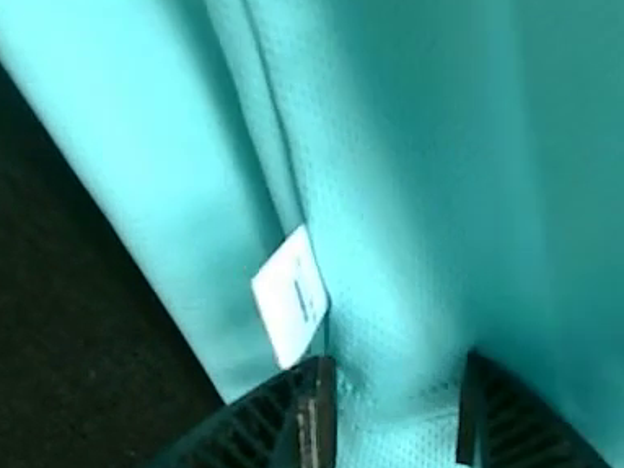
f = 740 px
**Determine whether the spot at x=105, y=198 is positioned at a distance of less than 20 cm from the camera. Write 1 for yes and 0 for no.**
1

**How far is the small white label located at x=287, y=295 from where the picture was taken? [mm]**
115 mm or so.

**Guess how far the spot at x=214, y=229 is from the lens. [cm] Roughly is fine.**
Close to 13 cm.

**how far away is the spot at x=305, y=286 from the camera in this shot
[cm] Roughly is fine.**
Around 12 cm.

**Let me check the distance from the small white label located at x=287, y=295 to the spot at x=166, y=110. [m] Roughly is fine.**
About 0.03 m, straight-line.

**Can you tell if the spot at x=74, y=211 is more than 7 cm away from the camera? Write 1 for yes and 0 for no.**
1

